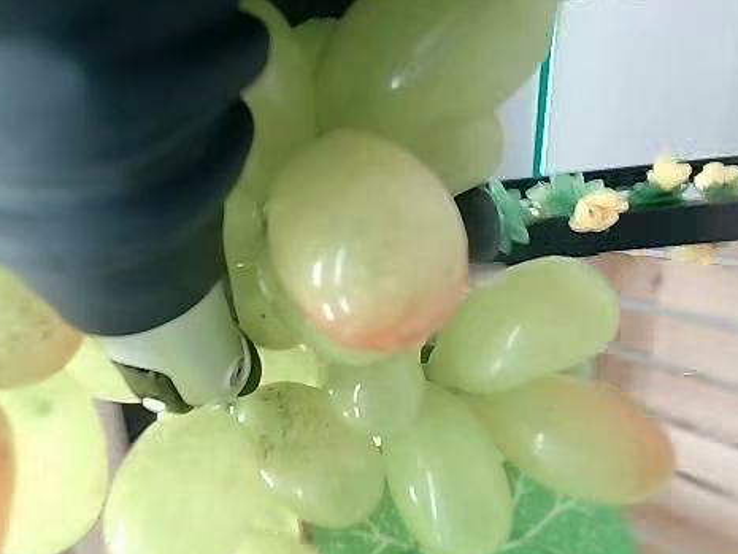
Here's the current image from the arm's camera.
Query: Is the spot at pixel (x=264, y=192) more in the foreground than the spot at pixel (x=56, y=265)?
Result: nope
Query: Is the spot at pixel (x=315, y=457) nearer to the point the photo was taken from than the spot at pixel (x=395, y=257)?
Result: nope
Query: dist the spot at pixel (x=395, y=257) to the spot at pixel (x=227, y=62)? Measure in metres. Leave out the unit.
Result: 0.033
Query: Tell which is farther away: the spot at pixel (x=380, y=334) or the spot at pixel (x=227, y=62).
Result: spot at pixel (x=380, y=334)
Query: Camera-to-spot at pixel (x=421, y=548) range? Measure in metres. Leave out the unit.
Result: 0.101
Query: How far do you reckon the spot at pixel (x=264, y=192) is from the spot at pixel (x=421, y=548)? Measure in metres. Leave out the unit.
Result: 0.076
